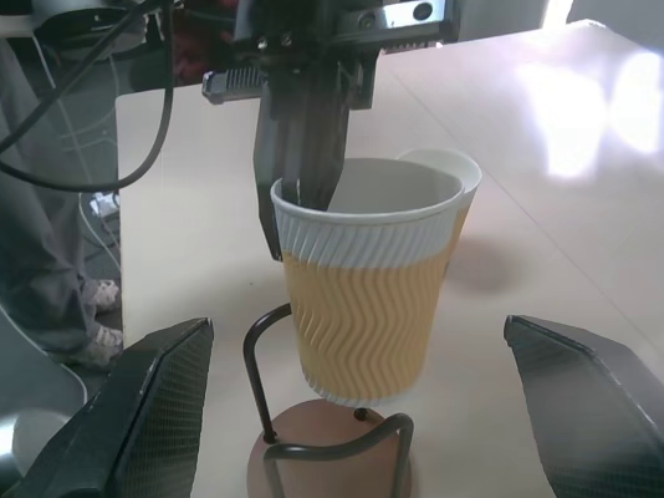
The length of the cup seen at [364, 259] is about 10.3 centimeters.
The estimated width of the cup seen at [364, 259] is 5.9 centimeters.
